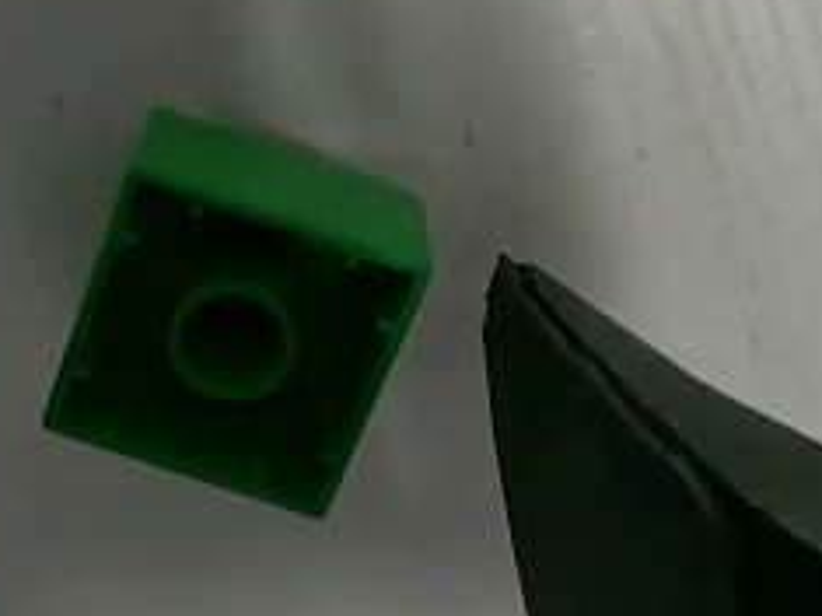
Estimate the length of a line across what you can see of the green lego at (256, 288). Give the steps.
Physical size ≈ 3.7 cm
Edge pixels: (193, 475), (303, 150)
Size in pixels = √((303 − 193)² + (475 − 150)²) = 343 px
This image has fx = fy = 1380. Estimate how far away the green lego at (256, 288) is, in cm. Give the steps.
Depth = focal length × physical size / size in pixels = 1380 × 3.7 / 343 = 14.9 cm
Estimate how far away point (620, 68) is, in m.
0.150
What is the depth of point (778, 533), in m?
0.078
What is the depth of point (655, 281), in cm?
15.8
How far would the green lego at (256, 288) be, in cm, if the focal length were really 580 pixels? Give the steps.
Depth = focal length × physical size / size in pixels = 580 × 3.7 / 343 = 6.3 cm
